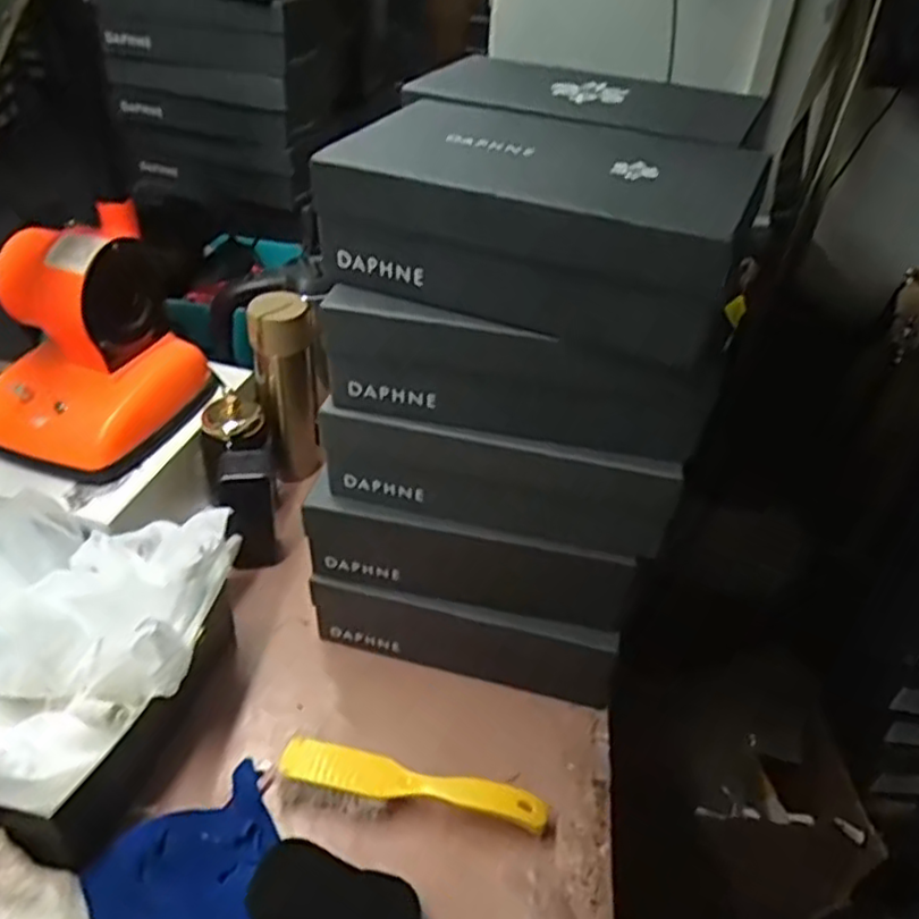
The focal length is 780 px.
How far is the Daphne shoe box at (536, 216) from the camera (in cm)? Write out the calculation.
Edges: (309, 176), (732, 259)
True size parallel to the image plane ≈ 32.5 cm
Apparent size = √((732 − 309)² + (259 − 176)²) = 431 px
Depth = focal length × true size / apparent size = 780 × 32.5 / 431 = 58.8 cm
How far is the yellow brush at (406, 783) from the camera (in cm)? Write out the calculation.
Edges: (281, 756), (550, 817)
True size parallel to the image plane ≈ 23.2 cm
Apparent size = √((550 − 281)² + (817 − 756)²) = 276 px
Depth = focal length × true size / apparent size = 780 × 23.2 / 276 = 65.6 cm
